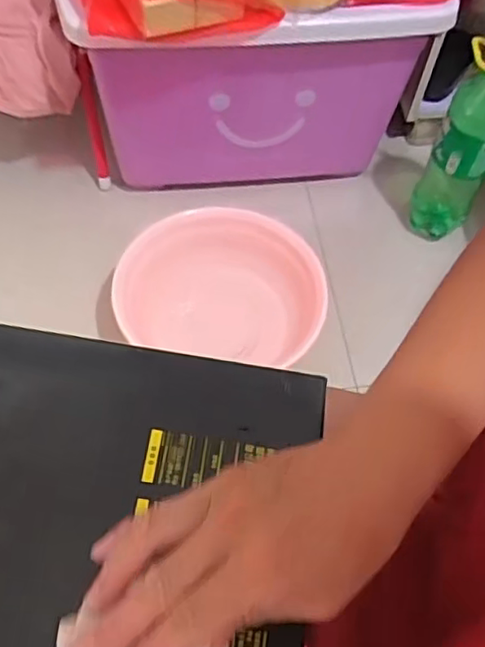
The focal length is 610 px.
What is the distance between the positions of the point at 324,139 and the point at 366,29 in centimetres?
23.2

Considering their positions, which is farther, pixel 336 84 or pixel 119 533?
pixel 336 84

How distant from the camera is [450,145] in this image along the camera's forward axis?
1.060 meters

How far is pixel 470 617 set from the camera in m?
0.268

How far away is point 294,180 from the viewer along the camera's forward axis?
1261 mm

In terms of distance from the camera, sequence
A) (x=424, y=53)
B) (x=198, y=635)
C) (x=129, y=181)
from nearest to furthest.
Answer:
(x=198, y=635), (x=424, y=53), (x=129, y=181)

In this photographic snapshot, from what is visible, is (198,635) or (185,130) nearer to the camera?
(198,635)

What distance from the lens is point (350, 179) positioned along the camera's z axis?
1.276 meters

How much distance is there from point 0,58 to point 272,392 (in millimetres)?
952

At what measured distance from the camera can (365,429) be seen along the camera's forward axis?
0.876 ft

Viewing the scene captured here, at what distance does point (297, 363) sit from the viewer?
1.012m

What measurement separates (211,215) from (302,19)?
293mm

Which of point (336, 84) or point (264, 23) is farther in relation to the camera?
point (336, 84)

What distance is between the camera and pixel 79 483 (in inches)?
11.32

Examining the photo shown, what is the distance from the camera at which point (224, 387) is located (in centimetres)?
32.6

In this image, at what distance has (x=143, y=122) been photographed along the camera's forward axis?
108.3 cm

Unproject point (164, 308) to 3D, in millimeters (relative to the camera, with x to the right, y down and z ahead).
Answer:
(-129, -12, 1019)

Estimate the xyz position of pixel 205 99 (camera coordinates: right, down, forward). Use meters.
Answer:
(-0.059, -0.328, 1.049)

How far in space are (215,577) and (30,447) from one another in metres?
0.128

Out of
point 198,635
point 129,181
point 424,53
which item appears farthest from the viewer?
point 129,181

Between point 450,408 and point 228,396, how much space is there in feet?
0.370

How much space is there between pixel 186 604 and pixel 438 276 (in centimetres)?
102.4

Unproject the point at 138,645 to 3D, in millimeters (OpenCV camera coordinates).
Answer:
(-44, 134, 229)
